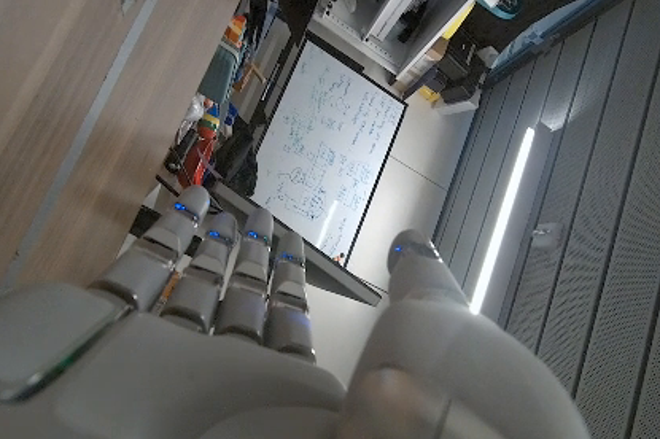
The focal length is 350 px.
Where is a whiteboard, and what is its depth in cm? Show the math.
Position in the image: (334, 124)
Edge pixels: (268, 128), (380, 171)
Size in pixels = sqrt((380 - 268)^2 + (171 - 128)^2) = 120 px
Physical size: about 67.3 cm
Depth = focal length * physical size / size in pixels = 350 * 67.3 / 120 = 196.3 cm
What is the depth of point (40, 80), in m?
0.204
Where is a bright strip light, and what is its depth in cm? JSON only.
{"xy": [528, 135], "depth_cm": 185.2}
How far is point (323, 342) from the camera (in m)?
2.496
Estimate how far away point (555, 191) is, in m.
1.743
